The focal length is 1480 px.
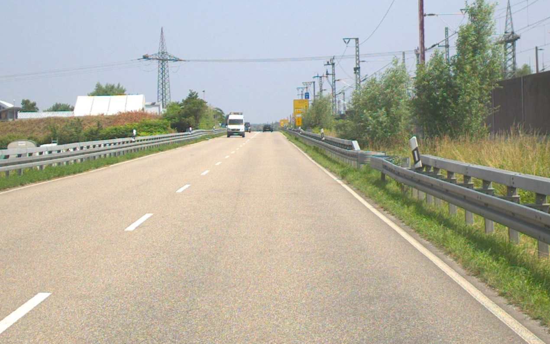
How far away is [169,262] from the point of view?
53.6 ft

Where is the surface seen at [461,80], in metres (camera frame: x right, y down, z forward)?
(6.54, -3.18, 51.85)

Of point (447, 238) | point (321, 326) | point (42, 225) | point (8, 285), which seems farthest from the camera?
point (42, 225)

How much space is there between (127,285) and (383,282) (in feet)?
8.10

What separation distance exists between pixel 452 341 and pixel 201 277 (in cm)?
468

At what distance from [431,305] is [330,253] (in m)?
5.10

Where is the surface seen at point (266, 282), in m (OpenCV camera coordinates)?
(-0.08, 1.06, 14.36)

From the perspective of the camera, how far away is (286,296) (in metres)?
13.3

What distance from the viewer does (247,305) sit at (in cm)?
1258

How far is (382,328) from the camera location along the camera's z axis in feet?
36.7

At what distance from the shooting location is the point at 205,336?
35.0 ft

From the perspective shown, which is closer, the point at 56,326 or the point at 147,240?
the point at 56,326

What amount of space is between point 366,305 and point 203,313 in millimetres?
1467

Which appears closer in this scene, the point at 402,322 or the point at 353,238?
the point at 402,322

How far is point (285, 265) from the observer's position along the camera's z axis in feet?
52.5

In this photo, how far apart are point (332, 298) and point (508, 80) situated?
132 feet

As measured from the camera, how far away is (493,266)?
14949mm

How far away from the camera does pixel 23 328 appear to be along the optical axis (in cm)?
1114

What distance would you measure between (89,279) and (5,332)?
3700mm

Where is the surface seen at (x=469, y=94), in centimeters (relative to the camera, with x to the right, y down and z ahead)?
(678, -269, 5171)

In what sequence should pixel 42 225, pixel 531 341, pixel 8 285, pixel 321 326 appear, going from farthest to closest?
pixel 42 225
pixel 8 285
pixel 321 326
pixel 531 341

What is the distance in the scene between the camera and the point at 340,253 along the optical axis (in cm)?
1769
